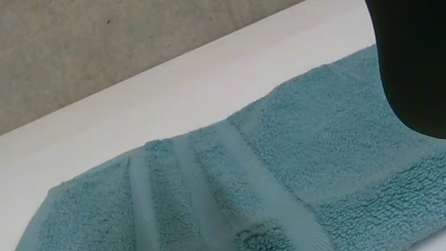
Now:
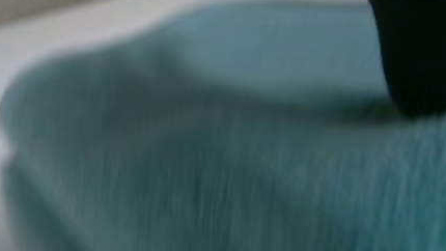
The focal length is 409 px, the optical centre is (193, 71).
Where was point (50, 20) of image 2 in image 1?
[234, 36]
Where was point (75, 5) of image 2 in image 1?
[251, 21]
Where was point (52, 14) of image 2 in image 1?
[234, 31]
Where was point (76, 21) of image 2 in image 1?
[257, 34]
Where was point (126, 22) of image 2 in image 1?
[303, 28]
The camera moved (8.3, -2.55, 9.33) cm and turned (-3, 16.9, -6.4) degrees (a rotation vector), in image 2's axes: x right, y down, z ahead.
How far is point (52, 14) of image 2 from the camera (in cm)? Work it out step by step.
Same point in image 1: (234, 31)
Lens distortion: small
Without the rotation = (234, 31) rotated by (3, -16.9, 6.4) degrees = (118, 7)
Parallax in x = 118 - 52 = 66 px
Pixels from centre = 118 - 193 = -75 px
Depth = (focal length × move right - pixels from centre × move ahead) / parallax = (409 × 8.3 - (-75) × 9.33) / 66 = (3394.7 - (-699.75)) / 66 = 4094.45 / 66 = 62.0 cm
